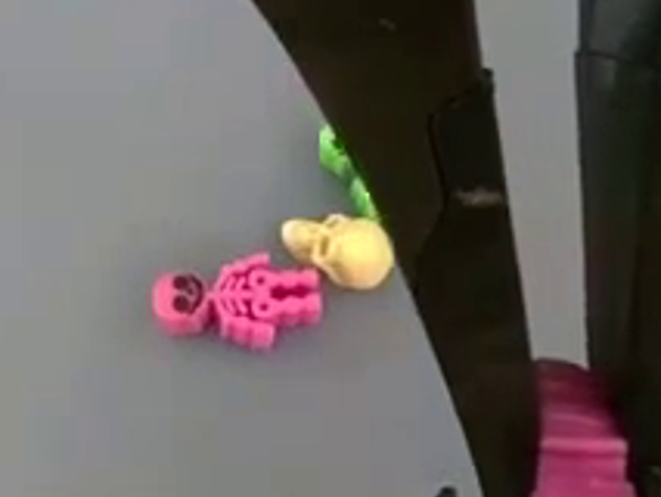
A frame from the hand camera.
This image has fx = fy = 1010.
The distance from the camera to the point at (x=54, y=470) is 8.2 inches.
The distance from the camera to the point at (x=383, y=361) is 8.8 inches.
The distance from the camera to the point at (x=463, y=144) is 3.7 inches.
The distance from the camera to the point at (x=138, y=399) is 8.5 inches.
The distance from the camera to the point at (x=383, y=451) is 8.5 inches.
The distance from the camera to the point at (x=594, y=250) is 4.4 inches.
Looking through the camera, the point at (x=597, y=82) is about 4.4 inches away.
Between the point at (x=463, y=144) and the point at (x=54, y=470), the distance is 5.7 inches.
